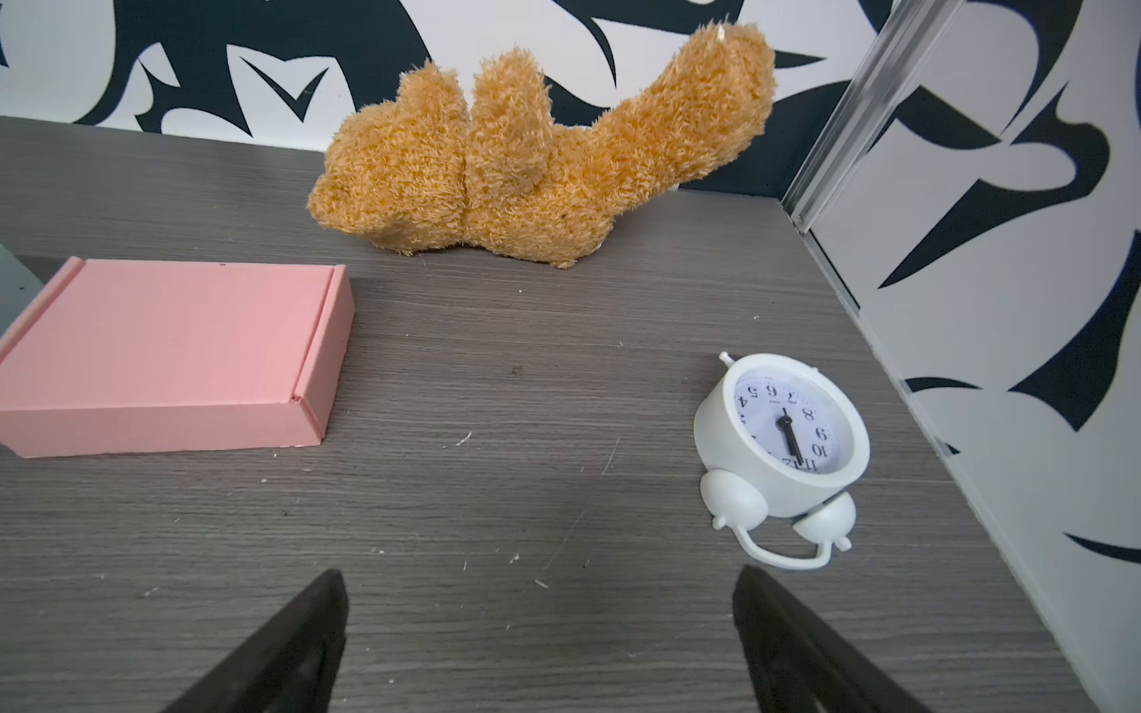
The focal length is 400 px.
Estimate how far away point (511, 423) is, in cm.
25.9
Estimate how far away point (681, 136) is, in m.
0.251
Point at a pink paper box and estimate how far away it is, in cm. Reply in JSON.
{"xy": [152, 355], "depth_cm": 21.3}
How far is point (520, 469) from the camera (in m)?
0.242
